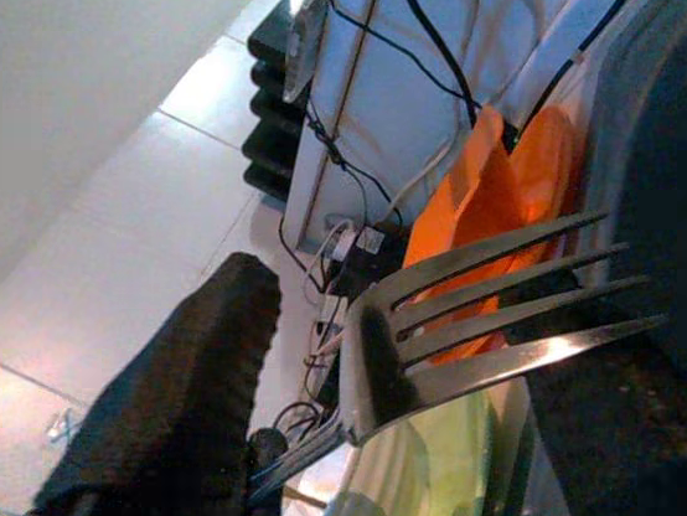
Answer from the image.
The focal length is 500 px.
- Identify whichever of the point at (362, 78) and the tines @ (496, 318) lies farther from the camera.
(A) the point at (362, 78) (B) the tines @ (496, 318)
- A
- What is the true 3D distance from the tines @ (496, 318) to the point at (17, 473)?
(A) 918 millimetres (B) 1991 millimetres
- A
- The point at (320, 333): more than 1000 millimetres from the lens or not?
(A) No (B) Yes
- A
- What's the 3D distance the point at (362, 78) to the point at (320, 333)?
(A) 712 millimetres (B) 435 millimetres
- B
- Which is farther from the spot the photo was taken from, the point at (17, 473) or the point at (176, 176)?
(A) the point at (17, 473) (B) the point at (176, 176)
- B
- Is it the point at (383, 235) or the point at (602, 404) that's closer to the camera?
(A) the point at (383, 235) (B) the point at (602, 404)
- B
